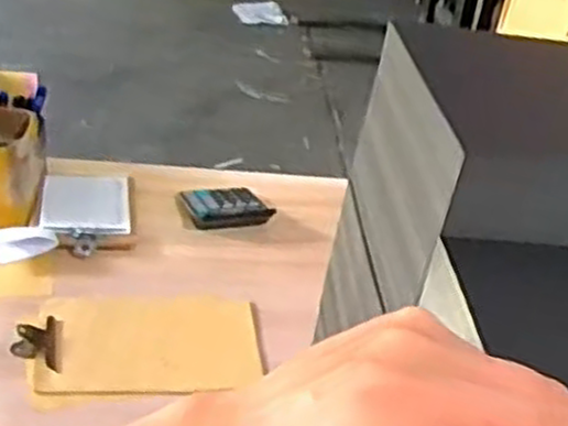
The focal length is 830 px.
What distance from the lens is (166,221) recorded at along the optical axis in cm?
115.1

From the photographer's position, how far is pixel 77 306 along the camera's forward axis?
97.7 cm

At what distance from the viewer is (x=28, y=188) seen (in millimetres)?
1112

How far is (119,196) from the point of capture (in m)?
1.188

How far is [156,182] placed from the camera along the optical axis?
1238 mm

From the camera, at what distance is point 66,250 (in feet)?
3.483

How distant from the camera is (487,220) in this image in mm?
404

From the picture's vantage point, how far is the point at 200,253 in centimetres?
109.6
